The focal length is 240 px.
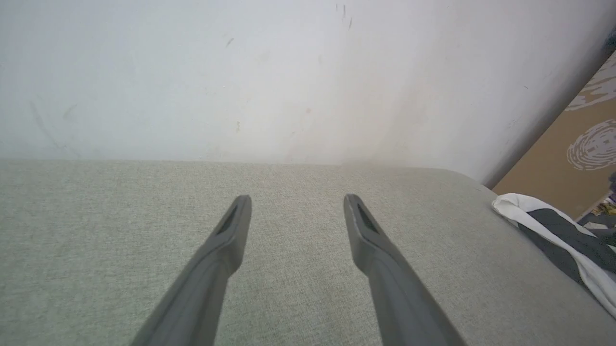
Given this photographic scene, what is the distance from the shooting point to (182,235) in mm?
180

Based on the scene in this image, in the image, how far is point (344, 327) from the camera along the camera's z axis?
153 mm

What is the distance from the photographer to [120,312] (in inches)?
5.00

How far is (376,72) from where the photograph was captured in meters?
0.456

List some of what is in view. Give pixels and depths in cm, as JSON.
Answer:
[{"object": "garment", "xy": [553, 226], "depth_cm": 31.6}]

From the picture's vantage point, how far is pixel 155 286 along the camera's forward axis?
144mm

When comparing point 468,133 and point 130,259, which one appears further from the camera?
point 468,133

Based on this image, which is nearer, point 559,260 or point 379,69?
point 559,260

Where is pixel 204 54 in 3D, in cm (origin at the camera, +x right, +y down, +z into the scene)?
(-14.4, -15.9, 32.9)

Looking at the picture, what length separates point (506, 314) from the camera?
0.193 metres

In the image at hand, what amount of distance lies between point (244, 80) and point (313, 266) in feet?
0.999

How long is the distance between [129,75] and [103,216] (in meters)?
0.224

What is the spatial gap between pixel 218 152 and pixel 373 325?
368mm

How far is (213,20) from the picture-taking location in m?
0.307

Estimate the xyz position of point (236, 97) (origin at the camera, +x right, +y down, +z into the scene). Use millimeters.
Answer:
(-116, -113, 386)

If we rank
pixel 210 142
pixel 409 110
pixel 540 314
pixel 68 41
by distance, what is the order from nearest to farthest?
pixel 540 314, pixel 68 41, pixel 210 142, pixel 409 110

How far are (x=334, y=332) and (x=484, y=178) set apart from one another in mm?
1022

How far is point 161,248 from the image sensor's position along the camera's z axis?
0.548 feet
